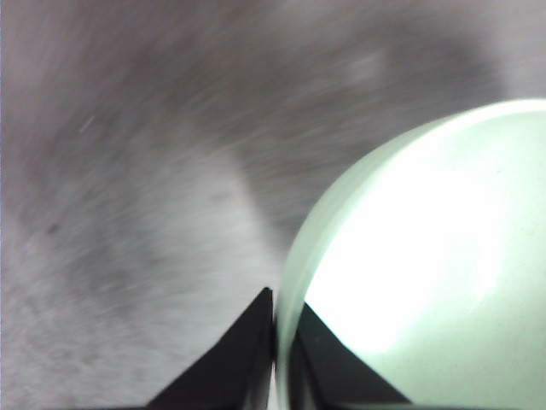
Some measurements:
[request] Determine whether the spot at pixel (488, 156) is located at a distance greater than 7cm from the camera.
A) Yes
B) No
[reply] A) Yes
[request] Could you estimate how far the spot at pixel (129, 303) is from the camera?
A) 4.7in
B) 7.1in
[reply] B) 7.1in
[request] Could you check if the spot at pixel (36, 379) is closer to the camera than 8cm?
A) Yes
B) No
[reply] B) No
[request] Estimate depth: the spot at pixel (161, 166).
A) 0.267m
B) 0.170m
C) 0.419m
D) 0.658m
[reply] B) 0.170m
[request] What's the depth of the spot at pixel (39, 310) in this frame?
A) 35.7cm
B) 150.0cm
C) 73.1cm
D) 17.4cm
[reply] D) 17.4cm
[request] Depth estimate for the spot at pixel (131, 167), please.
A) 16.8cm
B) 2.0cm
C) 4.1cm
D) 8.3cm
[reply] A) 16.8cm
